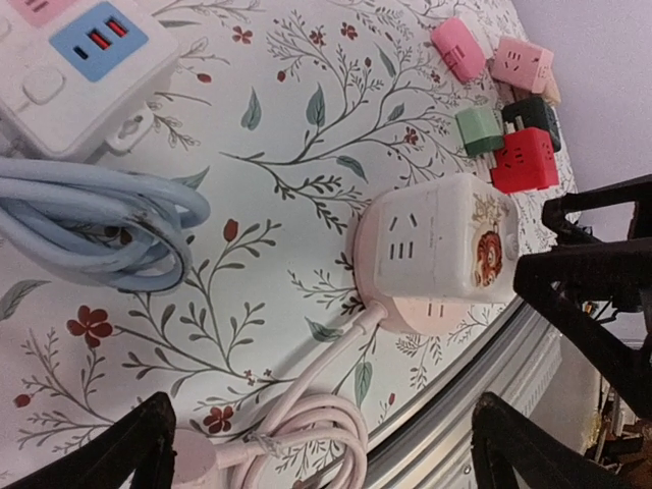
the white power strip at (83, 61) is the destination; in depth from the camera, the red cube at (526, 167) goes closer
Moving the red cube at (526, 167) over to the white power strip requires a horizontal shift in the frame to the left.
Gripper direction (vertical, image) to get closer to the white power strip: up.
